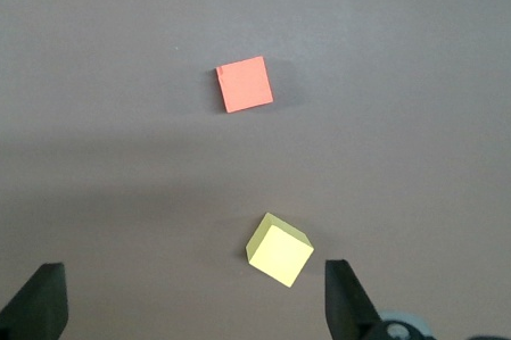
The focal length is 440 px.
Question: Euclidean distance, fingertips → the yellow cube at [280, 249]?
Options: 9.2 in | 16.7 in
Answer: 16.7 in

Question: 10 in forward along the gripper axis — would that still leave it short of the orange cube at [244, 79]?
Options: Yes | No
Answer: Yes

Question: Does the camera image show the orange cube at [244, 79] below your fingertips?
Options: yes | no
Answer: no

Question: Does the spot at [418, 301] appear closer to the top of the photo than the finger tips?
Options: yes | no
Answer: no

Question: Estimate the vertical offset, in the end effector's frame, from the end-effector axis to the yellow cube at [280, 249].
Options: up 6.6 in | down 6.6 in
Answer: down 6.6 in

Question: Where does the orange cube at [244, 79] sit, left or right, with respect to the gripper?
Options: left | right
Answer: right

